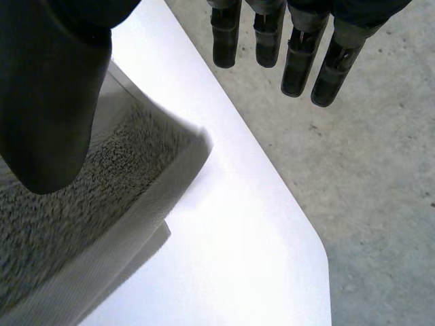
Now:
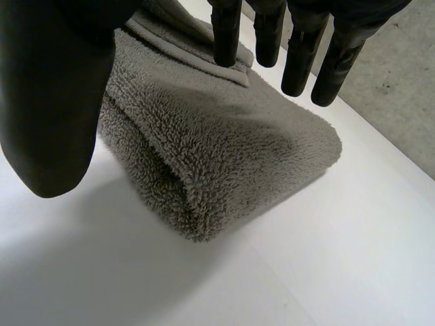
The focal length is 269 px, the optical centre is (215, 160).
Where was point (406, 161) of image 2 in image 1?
[244, 131]
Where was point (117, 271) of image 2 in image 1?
out of view
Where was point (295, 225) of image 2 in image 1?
out of view
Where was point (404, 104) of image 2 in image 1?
[254, 72]
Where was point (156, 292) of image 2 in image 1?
out of view
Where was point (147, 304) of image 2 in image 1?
out of view
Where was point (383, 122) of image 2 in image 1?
[233, 87]
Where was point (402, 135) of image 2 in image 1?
[247, 105]
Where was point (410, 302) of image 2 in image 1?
[115, 295]
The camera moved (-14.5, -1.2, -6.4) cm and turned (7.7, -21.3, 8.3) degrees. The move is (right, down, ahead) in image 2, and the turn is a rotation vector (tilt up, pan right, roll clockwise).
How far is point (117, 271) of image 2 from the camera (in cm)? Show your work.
Same point in image 1: out of view, so can't triangulate
Estimated depth ≈ 12.7 cm
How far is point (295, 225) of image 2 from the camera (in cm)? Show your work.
Same point in image 1: out of view, so can't triangulate
Estimated depth ≈ 20.6 cm
